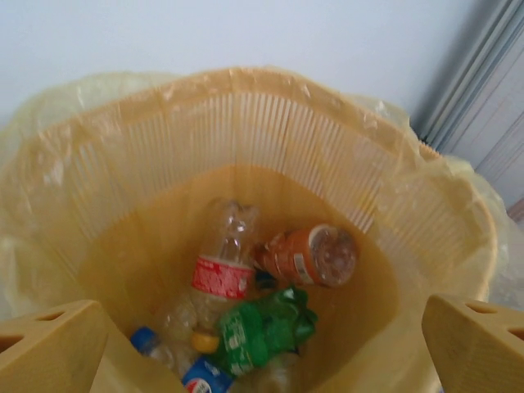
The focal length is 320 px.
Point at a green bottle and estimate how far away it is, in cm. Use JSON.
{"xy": [264, 327], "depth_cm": 33.7}
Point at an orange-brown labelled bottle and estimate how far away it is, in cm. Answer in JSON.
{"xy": [319, 255], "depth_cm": 29.2}
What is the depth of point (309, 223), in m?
0.343
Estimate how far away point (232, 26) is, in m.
0.468
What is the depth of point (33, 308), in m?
0.128
